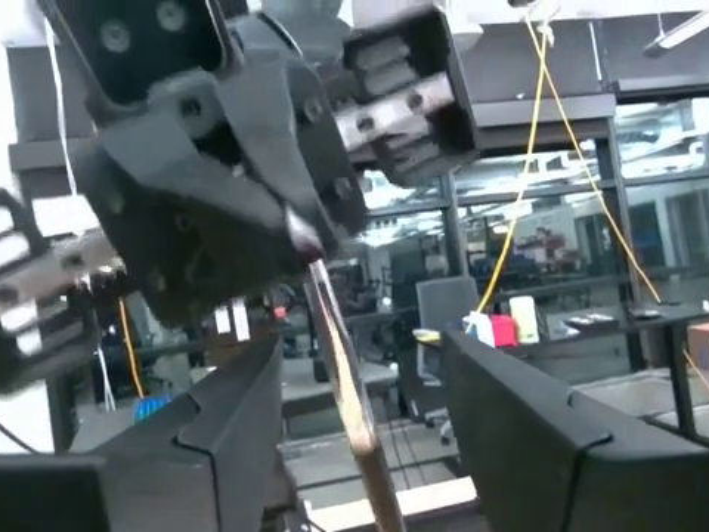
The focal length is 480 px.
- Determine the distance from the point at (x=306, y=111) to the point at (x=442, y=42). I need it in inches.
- 2.4 in.
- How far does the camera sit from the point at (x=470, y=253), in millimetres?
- 4033 mm.
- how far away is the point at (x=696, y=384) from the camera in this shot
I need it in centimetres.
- 357.4 cm.
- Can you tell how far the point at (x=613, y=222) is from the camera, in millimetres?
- 4121 mm.
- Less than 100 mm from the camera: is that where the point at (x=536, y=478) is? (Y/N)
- Y.
